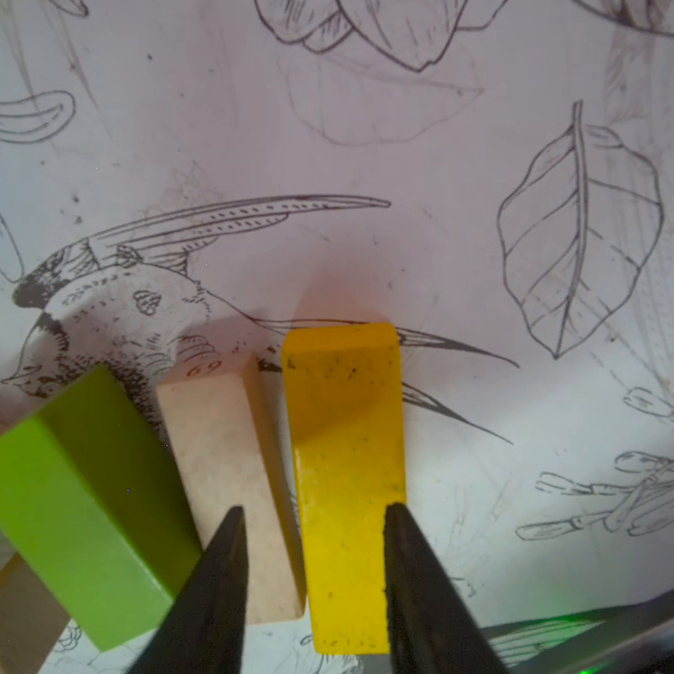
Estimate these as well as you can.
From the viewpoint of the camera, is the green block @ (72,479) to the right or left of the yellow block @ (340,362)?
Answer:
left
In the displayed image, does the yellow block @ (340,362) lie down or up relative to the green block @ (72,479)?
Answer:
up
